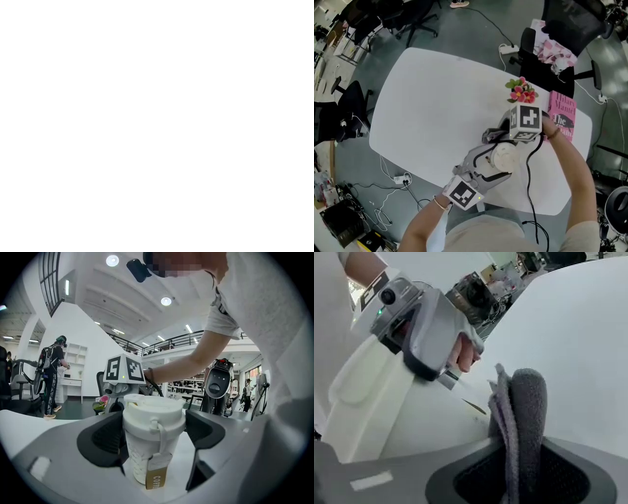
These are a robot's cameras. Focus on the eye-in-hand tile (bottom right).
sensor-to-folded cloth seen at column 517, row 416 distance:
0.08 meters.
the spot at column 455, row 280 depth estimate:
2.89 meters.
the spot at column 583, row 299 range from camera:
0.23 meters.
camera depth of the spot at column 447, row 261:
2.76 meters.
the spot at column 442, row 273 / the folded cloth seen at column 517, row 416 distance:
3.56 meters.
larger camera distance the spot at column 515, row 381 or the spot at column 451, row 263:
The spot at column 451, row 263.
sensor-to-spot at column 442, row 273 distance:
2.78 meters.
